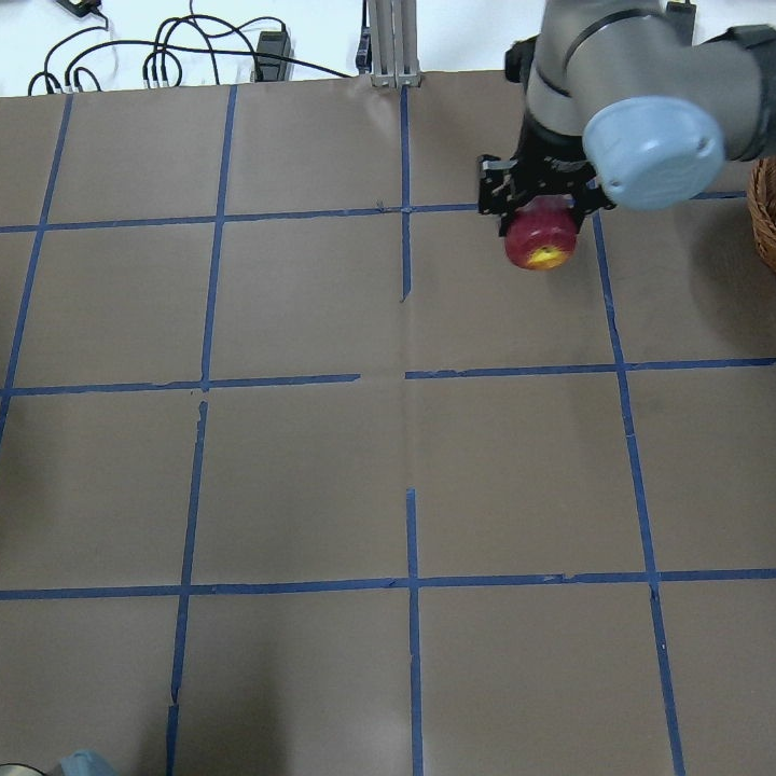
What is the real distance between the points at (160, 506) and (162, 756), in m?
0.25
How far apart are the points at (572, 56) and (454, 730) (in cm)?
59.5
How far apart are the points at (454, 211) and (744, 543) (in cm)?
52.4
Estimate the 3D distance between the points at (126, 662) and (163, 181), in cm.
62.1
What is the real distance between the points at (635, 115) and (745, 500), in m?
0.50
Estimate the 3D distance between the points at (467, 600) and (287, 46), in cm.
91.3
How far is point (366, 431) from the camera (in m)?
0.86
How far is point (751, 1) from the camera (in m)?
1.21
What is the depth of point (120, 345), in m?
0.92
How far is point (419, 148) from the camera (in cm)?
102.8
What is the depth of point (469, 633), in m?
0.76
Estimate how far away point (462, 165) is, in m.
1.00
